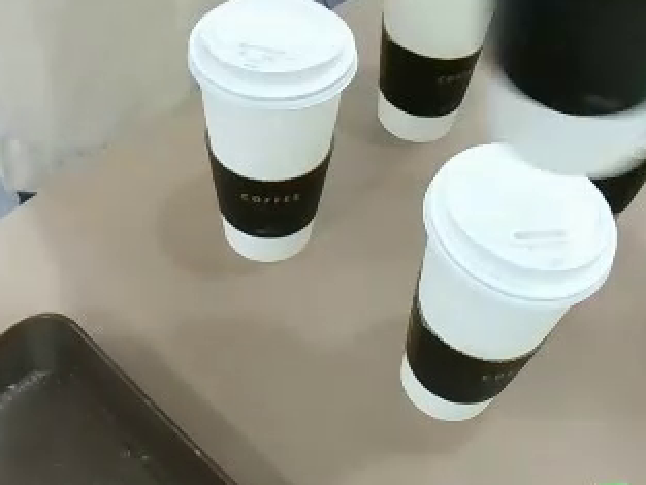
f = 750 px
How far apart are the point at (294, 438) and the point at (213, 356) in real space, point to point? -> 7.3 centimetres
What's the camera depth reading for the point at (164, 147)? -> 55.4 centimetres
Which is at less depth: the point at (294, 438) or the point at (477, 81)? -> the point at (294, 438)
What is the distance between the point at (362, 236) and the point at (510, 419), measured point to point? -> 16.2 centimetres
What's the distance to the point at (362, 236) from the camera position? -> 51.9 centimetres
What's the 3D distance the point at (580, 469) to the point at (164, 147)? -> 37.1 centimetres
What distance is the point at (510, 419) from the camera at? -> 44.3 centimetres
